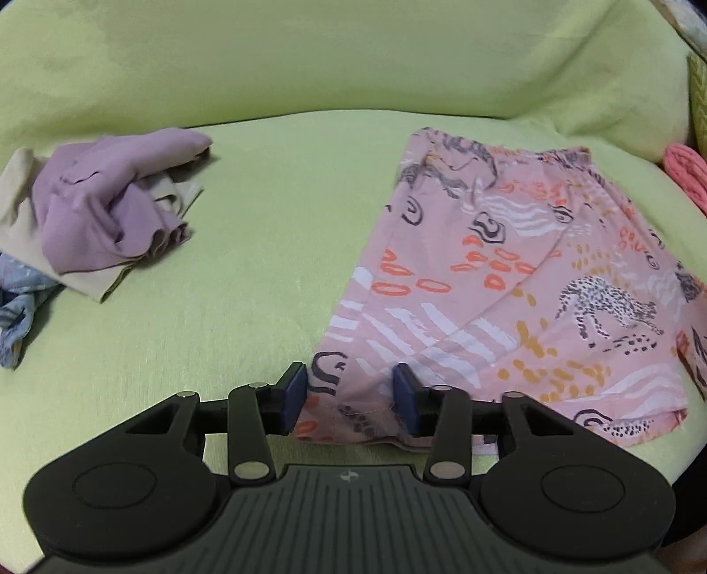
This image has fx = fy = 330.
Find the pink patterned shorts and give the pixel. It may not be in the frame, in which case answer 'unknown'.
(508, 274)

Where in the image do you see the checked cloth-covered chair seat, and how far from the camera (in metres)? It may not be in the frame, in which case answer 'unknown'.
unknown

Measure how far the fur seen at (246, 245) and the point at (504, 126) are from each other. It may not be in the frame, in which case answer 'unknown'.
unknown

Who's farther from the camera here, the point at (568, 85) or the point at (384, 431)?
the point at (568, 85)

